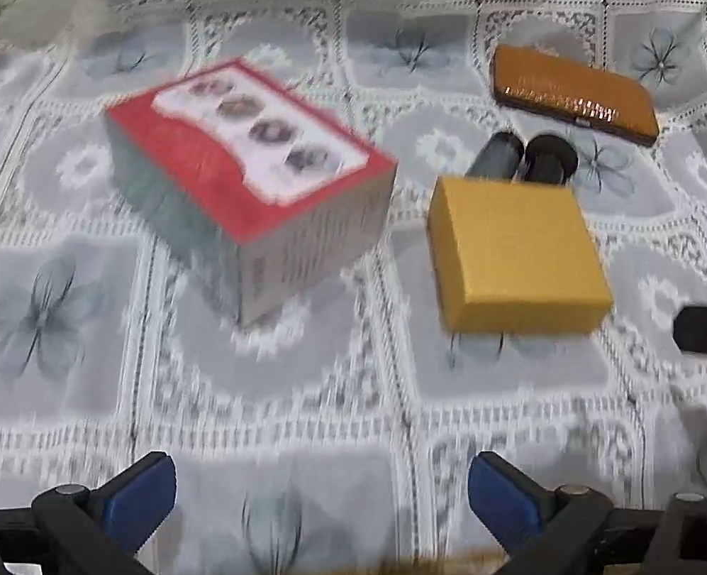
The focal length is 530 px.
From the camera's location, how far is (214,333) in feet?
0.805

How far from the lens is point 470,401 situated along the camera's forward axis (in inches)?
9.10

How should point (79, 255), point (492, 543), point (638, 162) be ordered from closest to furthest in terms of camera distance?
point (492, 543) → point (79, 255) → point (638, 162)

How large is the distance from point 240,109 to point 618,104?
31.7cm

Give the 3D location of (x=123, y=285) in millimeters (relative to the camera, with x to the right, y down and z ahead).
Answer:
(-118, -3, 255)

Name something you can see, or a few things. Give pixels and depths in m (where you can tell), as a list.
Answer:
- red-topped carton [249,186]: 0.223 m
- brown case [571,101]: 0.389 m
- yellow box [516,257]: 0.252 m
- flowered lace cloth [249,385]

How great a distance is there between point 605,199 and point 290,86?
242 mm

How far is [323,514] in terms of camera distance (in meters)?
0.199

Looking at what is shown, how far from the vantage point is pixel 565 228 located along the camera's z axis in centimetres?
26.7

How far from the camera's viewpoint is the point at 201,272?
0.801 ft

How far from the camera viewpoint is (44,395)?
0.698 ft

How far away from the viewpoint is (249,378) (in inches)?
9.16

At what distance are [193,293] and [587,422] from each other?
202 mm

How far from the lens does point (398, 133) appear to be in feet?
1.164

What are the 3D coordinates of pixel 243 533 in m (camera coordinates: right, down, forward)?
(-0.043, 0.097, 0.190)

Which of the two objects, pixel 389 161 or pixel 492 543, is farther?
pixel 389 161

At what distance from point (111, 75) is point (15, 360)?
26.0 cm

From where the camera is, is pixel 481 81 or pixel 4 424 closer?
pixel 4 424
